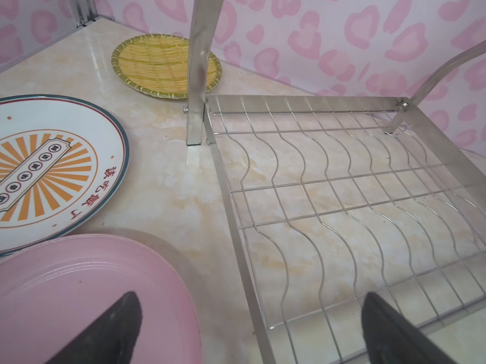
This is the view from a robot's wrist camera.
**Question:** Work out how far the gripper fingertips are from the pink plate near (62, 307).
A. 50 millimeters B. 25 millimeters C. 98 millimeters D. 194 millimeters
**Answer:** D. 194 millimeters

